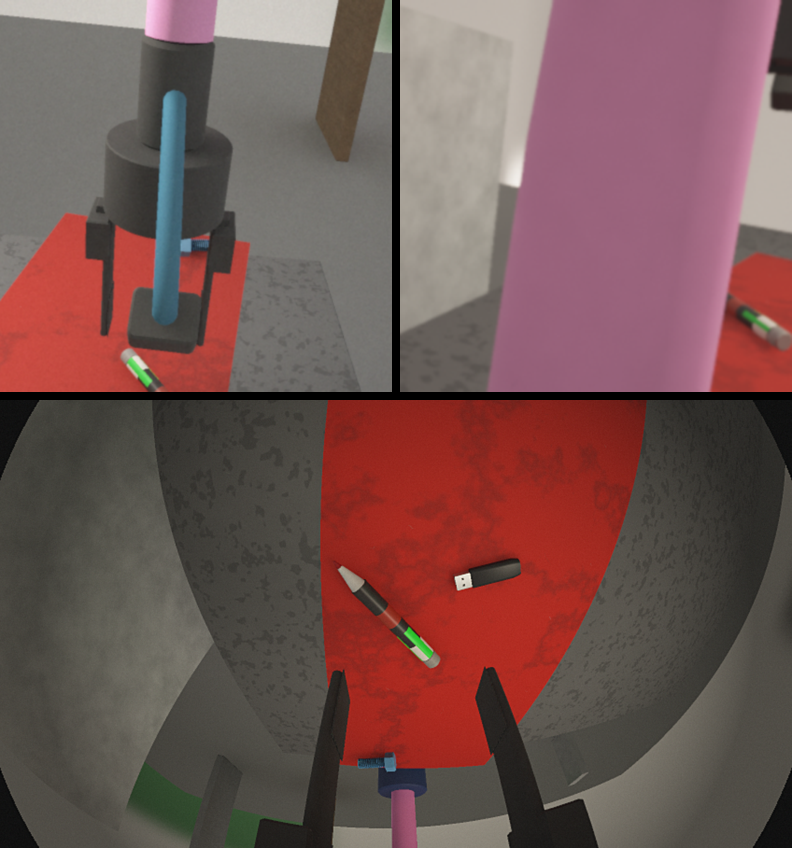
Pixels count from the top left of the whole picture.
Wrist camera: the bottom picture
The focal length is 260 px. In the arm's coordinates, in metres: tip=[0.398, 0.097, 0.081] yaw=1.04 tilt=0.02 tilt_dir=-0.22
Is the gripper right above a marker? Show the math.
Marker: at (389, 616)
Spot straight below the gripper: (405, 597)
Offset right in the picture ≈ -0.013 m
Offset up in the picture ≈ -0.009 m
Picture right, in the arm's axes = (cos(yaw), sin(yaw)) = (cos(1.04), sin(1.04)) = (0.506, 0.862)
Picture up, in the arm's axes = (-sin(yaw), cos(yaw)) = (-0.862, 0.506)
Move = offset right × picture right + offset up × picture up = -0.013 × (0.506, 0.862) + (-0.009) × (-0.862, 0.506) = (0.001, -0.016) m
Goal = tip + move = (0.398, 0.097) + (0.001, -0.016) = (0.399, 0.081) m
Length of the move = √(0.001² + (-0.016)²) = 0.016 m
Lined up (within 0.02 m)? 0.016 < 0.02, so yes
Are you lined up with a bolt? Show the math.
Bolt: at (376, 761)
Spot straight below the gripper: (405, 597)
Offset right in the picture ≈ -0.036 m
Offset up in the picture ≈ -0.253 m
Picture right, in the arm's axes = (cos(yaw), sin(yaw)) = (cos(1.04), sin(1.04)) = (0.506, 0.862)
Picture up, in the arm's axes = (-sin(yaw), cos(yaw)) = (-0.862, 0.506)
Move = offset right × picture right + offset up × picture up = -0.036 × (0.506, 0.862) + (-0.253) × (-0.862, 0.506) = (0.200, -0.159) m
Goal = tip + move = (0.398, 0.097) + (0.200, -0.159) = (0.598, -0.062) m
Length of the move = √(0.200² + (-0.159)²) = 0.256 m
Lined up (within 0.02 m)? 0.256 ≥ 0.02, so no
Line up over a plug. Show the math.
Plug: at (487, 574)
Spot straight below the gripper: (405, 597)
Offset right in the picture ≈ 0.060 m
Offset up in the picture ≈ 0.025 m
Picture right, in the arm's axes = (cos(yaw), sin(yaw)) = (cos(1.04), sin(1.04)) = (0.506, 0.862)
Picture up, in the arm's axes = (-sin(yaw), cos(yaw)) = (-0.862, 0.506)
Move = offset right × picture right + offset up × picture up = 0.060 × (0.506, 0.862) + 0.025 × (-0.862, 0.506) = (0.009, 0.064) m
Goal = tip + move = (0.398, 0.097) + (0.009, 0.064) = (0.407, 0.161) m
Length of the move = √(0.009² + 0.064²) = 0.065 m
Lined up before the move (within 0.02 m)? 0.065 ≥ 0.02, so no
